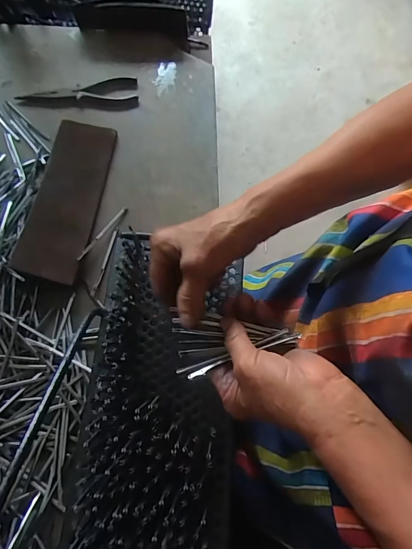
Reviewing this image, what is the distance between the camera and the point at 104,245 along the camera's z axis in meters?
0.494

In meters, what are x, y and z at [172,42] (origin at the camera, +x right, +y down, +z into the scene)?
(-0.056, -0.391, 0.609)

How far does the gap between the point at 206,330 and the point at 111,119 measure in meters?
0.404

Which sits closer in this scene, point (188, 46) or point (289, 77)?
point (188, 46)

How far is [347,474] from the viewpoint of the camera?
0.773 ft

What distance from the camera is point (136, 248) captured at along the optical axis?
1.344 feet

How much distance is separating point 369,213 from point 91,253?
354 mm

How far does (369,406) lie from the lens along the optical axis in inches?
10.19

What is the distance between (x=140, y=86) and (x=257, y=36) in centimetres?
97.8

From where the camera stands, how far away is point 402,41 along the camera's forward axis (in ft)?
4.215

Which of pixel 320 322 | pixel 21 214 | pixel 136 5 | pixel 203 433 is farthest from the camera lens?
pixel 136 5

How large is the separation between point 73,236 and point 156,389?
9.87 inches

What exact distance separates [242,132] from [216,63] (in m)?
0.311

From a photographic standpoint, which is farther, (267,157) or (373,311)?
(267,157)

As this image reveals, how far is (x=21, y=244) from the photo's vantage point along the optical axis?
466 millimetres

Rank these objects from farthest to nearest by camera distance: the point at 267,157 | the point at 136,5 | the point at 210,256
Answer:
1. the point at 267,157
2. the point at 136,5
3. the point at 210,256

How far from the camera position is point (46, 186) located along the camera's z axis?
505 mm

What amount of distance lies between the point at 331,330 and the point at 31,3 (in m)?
0.727

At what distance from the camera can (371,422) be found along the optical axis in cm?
25.2

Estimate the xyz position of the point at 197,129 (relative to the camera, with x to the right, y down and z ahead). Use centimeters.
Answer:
(-1.3, -22.6, 56.2)

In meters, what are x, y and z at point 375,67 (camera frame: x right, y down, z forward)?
(0.589, -0.717, 1.255)

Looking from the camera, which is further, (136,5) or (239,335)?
(136,5)

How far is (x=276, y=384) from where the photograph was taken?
0.862ft
